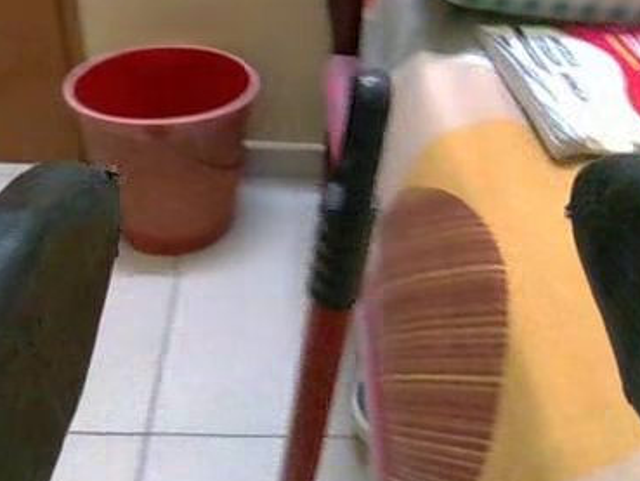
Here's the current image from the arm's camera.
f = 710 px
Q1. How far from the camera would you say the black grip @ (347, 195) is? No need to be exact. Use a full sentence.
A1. The distance between the lens and the black grip @ (347, 195) is 25 cm.

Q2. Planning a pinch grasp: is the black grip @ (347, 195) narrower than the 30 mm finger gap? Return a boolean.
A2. true

